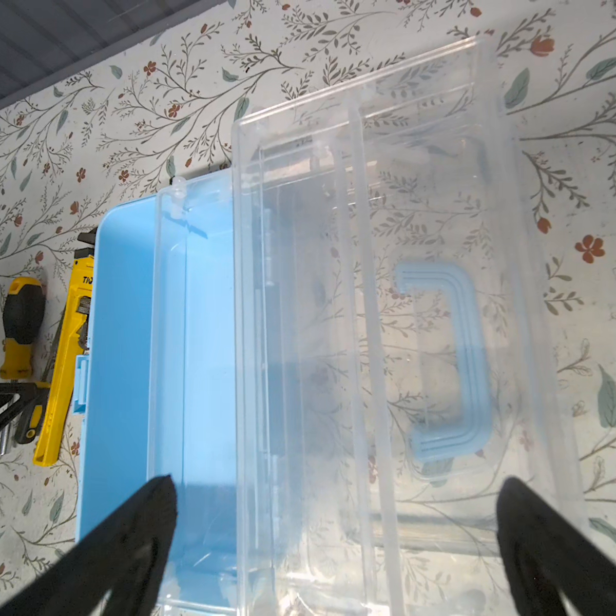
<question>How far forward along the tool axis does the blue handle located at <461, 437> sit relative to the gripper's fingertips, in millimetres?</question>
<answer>109 mm</answer>
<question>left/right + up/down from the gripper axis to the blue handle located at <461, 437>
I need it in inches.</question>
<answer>right by 3.5 in; down by 3.8 in</answer>
